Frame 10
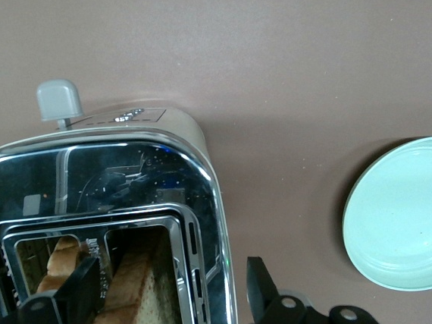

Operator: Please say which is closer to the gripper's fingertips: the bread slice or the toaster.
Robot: bread slice
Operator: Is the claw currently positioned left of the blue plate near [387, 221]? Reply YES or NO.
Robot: YES.
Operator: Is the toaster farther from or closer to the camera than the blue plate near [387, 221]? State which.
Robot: closer
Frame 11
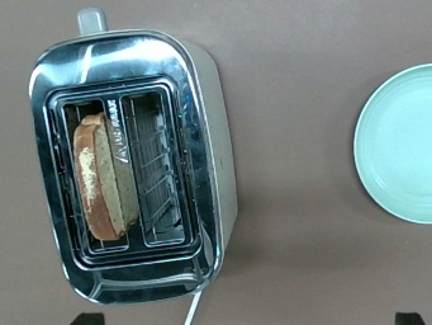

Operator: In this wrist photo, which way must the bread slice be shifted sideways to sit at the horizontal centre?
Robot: right
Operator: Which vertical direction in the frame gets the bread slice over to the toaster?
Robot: up
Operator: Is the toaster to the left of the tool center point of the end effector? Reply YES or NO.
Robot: YES.
